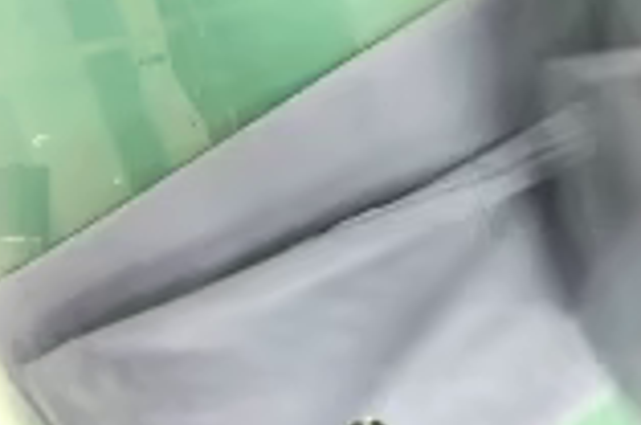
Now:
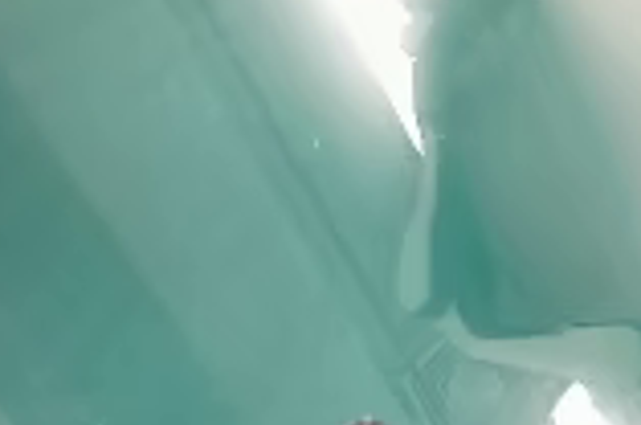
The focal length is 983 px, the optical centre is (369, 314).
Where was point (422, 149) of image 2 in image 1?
out of view
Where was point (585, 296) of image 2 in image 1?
out of view
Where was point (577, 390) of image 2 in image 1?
out of view
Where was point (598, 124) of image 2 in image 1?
out of view
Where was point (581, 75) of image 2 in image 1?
out of view
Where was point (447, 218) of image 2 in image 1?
out of view
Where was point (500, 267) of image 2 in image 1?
out of view
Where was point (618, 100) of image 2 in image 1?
out of view
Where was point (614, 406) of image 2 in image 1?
out of view
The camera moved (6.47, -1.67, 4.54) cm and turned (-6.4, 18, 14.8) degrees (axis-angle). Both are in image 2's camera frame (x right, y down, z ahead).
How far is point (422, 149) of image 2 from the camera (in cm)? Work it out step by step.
Match in image 1: out of view, so can't triangulate
Estimated depth ≈ 53.2 cm
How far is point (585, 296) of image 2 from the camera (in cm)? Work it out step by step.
Match in image 1: out of view, so can't triangulate
Estimated depth ≈ 61.8 cm
